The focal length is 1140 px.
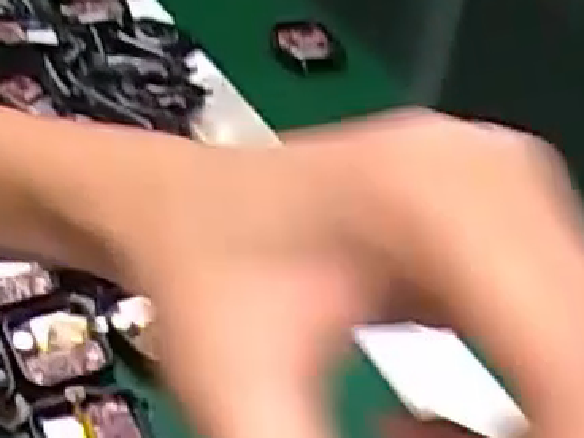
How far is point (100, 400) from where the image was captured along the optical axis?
0.43 metres

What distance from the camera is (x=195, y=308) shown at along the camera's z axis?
0.24m

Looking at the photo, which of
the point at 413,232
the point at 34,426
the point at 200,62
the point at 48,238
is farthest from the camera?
the point at 200,62

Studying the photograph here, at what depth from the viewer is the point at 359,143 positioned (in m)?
0.24

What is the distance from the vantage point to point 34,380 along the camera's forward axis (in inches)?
17.26

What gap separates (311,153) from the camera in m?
0.25

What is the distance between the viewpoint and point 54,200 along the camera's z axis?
0.29 m

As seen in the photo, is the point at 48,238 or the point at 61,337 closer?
the point at 48,238

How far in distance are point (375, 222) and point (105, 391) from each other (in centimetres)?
23.4

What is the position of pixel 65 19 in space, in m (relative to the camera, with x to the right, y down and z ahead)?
(-0.132, -0.117, 0.655)

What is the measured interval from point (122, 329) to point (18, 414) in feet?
0.19

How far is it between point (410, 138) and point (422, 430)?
0.213 feet

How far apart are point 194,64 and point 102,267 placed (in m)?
0.36

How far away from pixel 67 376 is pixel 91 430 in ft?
0.09

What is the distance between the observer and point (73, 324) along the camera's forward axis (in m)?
0.46

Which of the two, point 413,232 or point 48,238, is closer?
point 413,232

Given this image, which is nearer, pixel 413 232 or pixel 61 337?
pixel 413 232

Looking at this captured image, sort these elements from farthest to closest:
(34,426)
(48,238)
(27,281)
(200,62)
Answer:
(200,62), (27,281), (34,426), (48,238)

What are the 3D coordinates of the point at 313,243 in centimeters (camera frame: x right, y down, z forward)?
(0.4, 0.5, 23.5)

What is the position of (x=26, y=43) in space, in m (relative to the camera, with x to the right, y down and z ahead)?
(-0.144, -0.095, 0.606)

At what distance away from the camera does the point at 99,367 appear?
1.471 ft

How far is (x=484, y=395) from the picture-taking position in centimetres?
24.6
